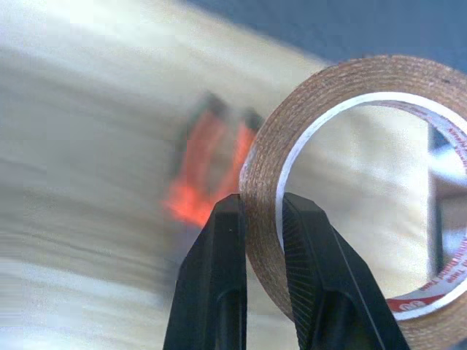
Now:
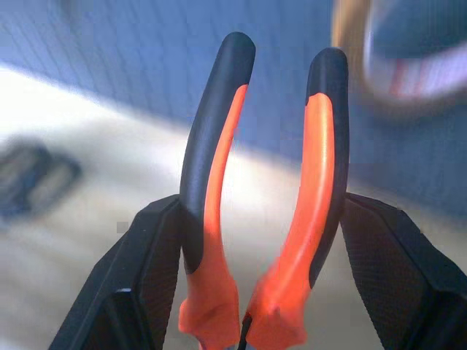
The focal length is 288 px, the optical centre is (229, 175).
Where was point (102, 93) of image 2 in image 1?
out of view
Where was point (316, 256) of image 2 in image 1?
on the gripper
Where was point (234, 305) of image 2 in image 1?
moved
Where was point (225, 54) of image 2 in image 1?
moved
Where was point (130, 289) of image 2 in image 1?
on the gripper
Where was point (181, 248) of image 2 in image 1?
on the gripper
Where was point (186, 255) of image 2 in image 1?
on the gripper
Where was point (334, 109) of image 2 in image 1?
moved
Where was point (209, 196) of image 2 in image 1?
moved
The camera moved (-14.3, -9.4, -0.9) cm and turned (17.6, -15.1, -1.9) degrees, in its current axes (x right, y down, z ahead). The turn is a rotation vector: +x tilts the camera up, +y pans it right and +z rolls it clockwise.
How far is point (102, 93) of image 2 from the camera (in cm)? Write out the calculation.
Same point in image 1: out of view, so can't triangulate
Estimated depth ≈ 37.8 cm
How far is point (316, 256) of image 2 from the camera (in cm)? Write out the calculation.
Same point in image 1: it moves with the camera, so can't triangulate
Estimated depth ≈ 8.2 cm
